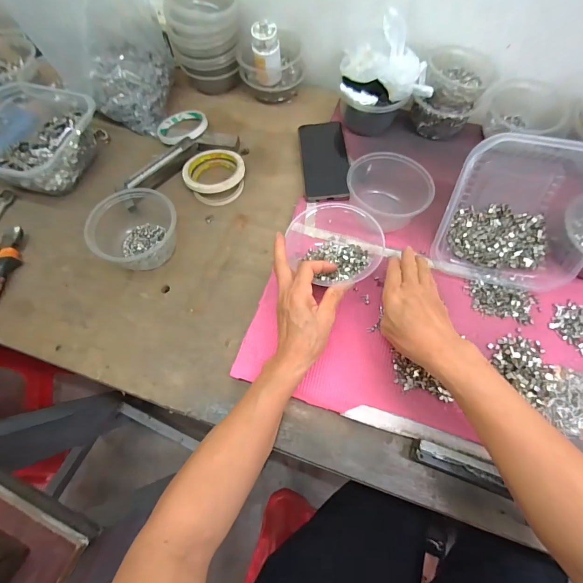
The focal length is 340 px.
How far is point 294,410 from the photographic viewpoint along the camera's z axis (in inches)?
15.83

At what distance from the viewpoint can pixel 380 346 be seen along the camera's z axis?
16.46 inches

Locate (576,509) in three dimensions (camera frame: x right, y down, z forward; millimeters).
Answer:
(209, 160, 248)

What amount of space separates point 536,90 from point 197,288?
0.603m

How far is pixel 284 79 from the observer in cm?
59.0

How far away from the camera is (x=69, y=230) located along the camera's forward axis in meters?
0.504

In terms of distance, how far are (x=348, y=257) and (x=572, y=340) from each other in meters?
0.294

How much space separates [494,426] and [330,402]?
6.55 inches

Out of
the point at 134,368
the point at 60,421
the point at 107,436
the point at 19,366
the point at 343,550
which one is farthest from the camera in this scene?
the point at 107,436

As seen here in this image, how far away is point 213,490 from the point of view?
0.319 m

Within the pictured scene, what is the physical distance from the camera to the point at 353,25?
0.545 m

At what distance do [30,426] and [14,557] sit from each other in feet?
1.104

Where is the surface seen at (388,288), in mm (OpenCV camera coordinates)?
(110, -3, 383)

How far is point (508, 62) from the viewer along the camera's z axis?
52.9 cm

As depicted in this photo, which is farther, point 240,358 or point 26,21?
point 26,21

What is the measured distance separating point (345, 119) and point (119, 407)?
0.880m

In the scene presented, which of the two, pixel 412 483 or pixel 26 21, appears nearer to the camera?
pixel 412 483

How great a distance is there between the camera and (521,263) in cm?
44.6

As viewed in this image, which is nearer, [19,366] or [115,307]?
[115,307]

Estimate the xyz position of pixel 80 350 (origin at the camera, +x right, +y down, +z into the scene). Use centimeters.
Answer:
(-27.1, 7.6, 43.4)

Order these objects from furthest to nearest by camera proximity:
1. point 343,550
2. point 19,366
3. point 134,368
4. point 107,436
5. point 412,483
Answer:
point 107,436
point 19,366
point 343,550
point 134,368
point 412,483

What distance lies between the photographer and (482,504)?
361 mm

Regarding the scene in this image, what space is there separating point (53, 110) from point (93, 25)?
0.560 feet
